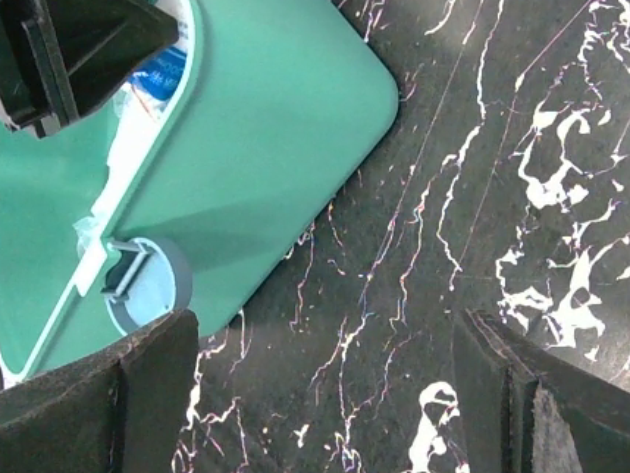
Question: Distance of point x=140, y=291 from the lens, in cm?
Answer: about 24.3 cm

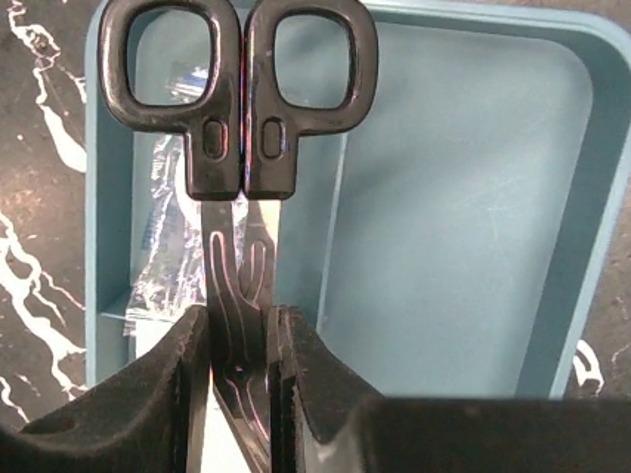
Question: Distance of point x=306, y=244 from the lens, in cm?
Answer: about 20.4 cm

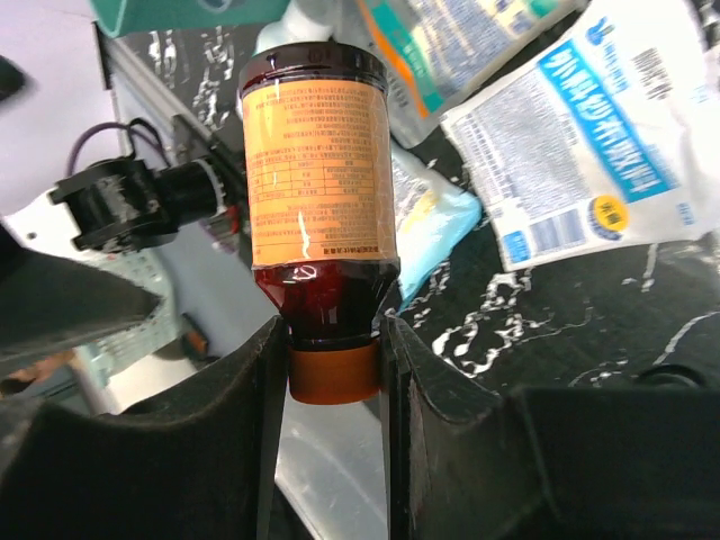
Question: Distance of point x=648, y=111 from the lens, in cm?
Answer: about 15.9 cm

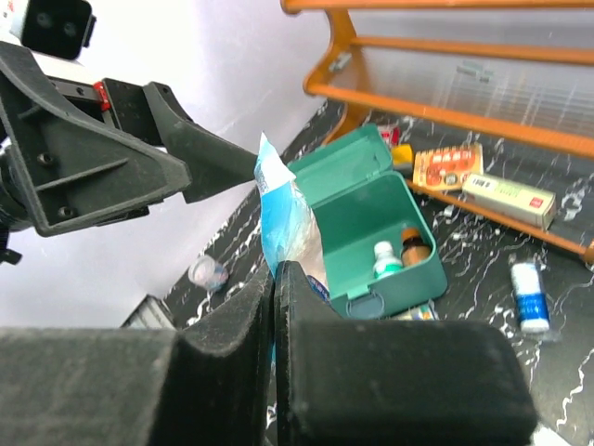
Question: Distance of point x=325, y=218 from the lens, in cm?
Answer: about 57.8 cm

